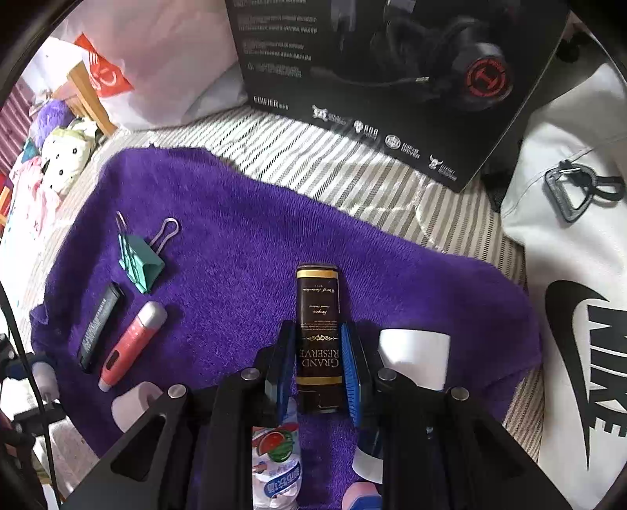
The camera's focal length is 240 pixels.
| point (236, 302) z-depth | 13.2 cm |
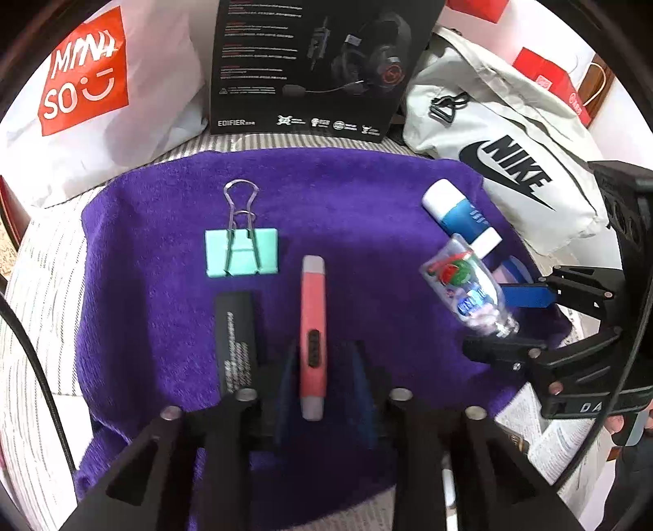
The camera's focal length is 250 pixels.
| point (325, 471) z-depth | 9.8 cm |
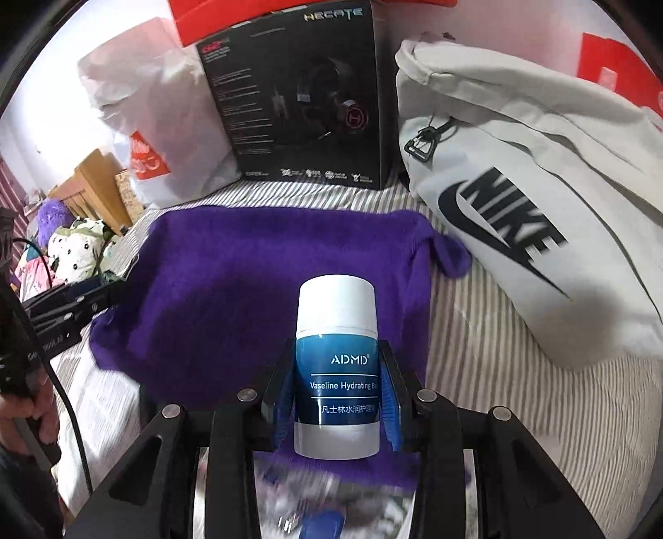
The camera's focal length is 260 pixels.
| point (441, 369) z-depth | 17.9 cm |
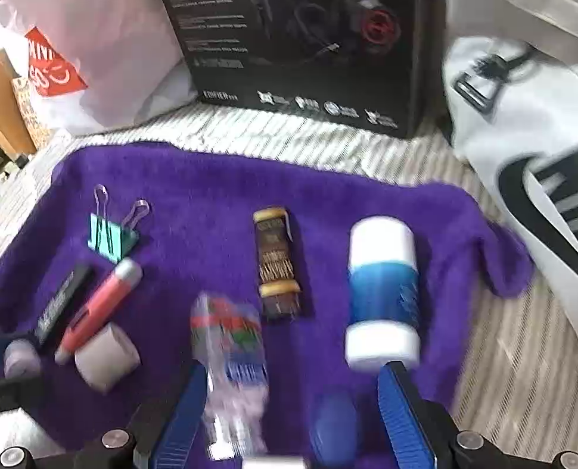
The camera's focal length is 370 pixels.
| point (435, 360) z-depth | 15.2 cm |
